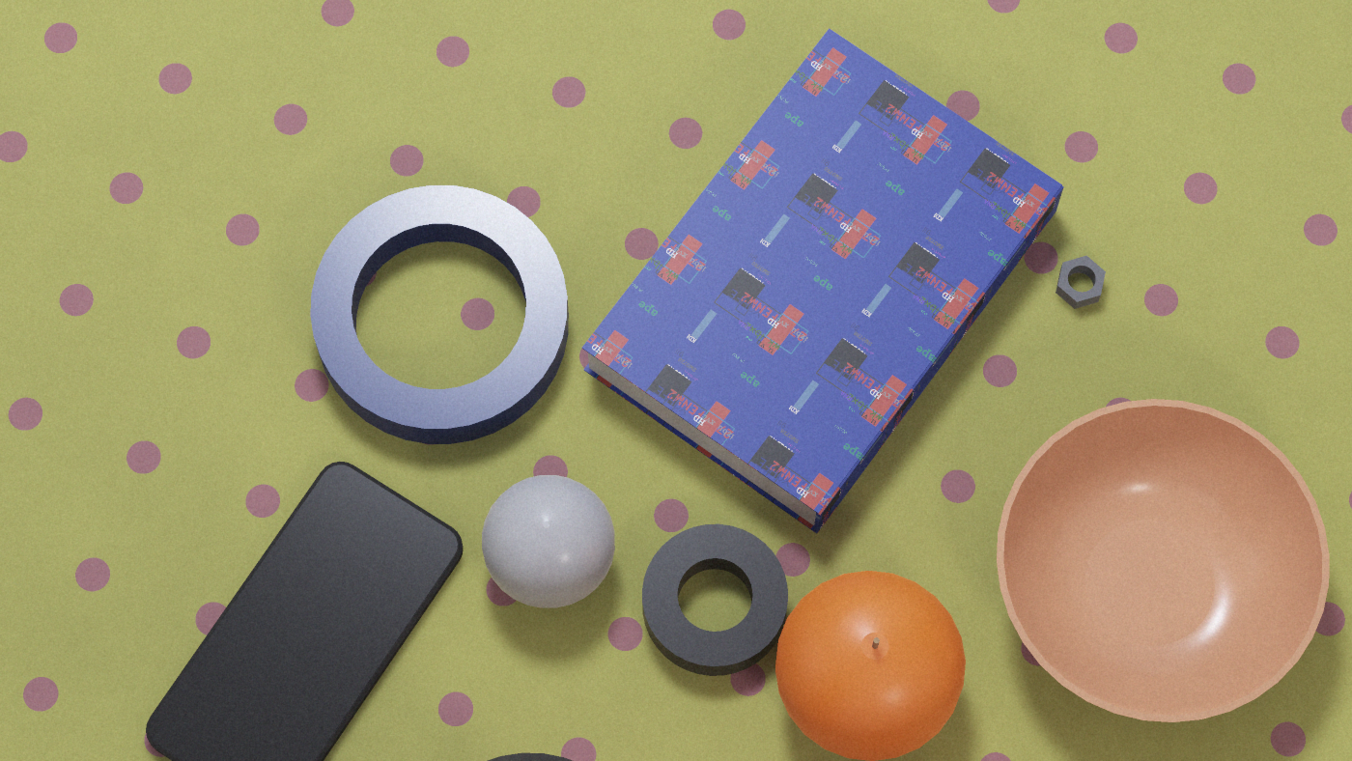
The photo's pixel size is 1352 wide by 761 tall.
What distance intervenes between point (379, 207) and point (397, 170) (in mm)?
36

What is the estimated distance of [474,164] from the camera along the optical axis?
1584mm

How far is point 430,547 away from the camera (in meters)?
1.524

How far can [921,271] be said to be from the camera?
1.535 meters

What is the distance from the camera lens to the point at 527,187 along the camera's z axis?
62.25 inches

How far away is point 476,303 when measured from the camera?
1.565 m

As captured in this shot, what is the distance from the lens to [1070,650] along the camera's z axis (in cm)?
150.5

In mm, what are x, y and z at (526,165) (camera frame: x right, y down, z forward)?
(-67, -96, 1584)

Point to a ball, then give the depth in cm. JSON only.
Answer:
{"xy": [548, 541], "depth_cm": 147.6}

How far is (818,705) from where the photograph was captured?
4.762 feet

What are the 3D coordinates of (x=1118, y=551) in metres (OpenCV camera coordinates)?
(0.191, 0.074, 1.528)

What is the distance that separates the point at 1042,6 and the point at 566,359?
0.894ft

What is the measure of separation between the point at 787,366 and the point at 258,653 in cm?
25.7

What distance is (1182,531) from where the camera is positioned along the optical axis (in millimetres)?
1531

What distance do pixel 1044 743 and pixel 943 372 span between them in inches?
6.68
